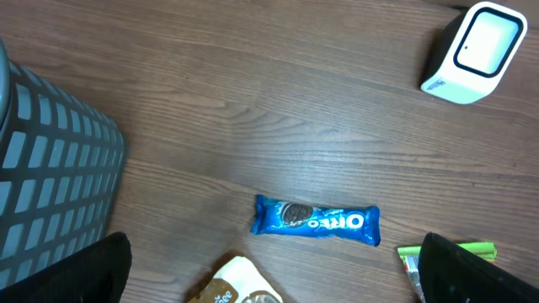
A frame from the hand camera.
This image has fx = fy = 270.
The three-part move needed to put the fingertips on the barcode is 5 centimeters right, 0 centimeters down and 0 centimeters back.
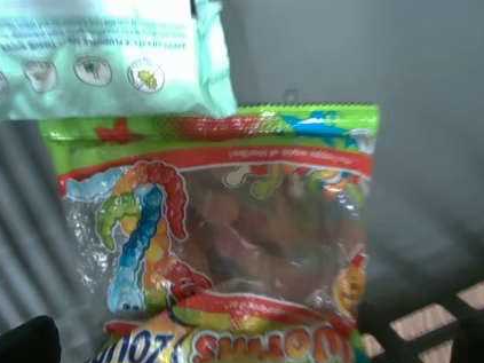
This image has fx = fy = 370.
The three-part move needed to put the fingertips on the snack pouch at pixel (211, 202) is 2 centimeters left, 1 centimeter up and 7 centimeters forward.
